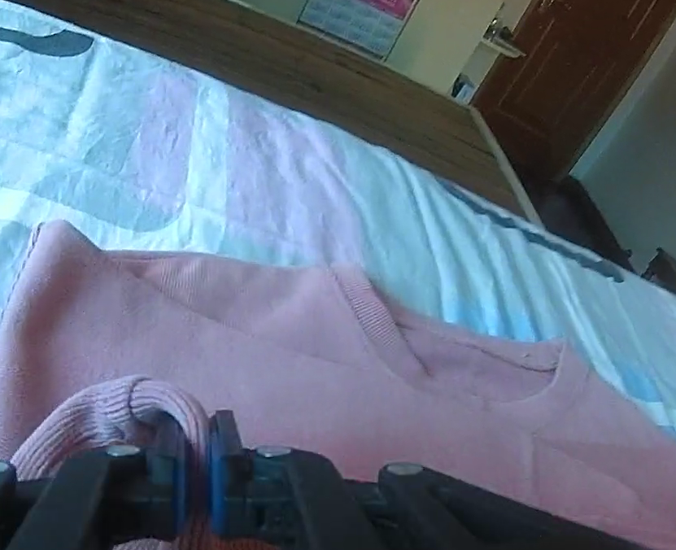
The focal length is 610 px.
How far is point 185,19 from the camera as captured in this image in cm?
148.0

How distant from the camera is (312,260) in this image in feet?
1.18

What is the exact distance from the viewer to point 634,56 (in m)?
3.08

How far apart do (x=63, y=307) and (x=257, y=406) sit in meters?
0.09

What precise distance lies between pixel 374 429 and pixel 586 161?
368.8 cm

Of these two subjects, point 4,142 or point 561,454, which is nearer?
point 4,142

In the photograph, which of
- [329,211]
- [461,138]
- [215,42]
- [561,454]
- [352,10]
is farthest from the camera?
[352,10]

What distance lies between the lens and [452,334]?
367mm

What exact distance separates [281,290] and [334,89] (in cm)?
135.8

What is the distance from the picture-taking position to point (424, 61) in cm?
251.9

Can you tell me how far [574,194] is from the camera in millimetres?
3478

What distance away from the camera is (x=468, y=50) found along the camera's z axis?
2.51 meters

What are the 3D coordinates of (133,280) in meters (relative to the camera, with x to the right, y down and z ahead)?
(-0.091, 0.002, 0.261)

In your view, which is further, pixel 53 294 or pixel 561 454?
pixel 561 454

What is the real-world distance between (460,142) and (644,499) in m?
1.52

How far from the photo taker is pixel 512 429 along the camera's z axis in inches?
12.78

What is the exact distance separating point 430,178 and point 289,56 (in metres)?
1.22

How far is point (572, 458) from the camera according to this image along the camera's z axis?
343mm

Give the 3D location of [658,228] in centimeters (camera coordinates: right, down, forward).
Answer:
(174.6, -24.4, 292.5)

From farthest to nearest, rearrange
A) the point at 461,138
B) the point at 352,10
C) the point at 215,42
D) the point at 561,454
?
the point at 352,10 > the point at 461,138 > the point at 215,42 > the point at 561,454

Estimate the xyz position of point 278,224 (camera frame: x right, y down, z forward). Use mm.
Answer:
(-36, -30, 368)

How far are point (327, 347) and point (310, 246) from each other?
8.4 cm

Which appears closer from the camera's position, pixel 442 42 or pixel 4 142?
pixel 4 142
